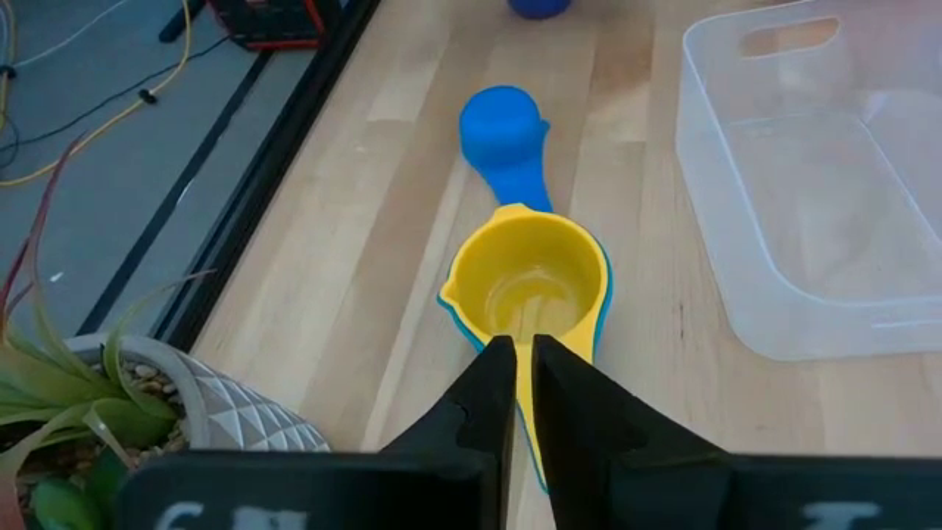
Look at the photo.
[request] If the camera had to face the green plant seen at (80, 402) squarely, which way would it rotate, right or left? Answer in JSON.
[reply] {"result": "left"}
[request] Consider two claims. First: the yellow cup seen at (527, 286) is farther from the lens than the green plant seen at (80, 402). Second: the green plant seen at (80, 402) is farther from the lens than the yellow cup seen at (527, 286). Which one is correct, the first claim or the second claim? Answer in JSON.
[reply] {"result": "the first claim"}
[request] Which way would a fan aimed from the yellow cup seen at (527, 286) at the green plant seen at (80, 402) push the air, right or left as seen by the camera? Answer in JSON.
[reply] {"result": "left"}
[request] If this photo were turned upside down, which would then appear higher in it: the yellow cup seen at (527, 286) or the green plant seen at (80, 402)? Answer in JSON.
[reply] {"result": "the green plant"}
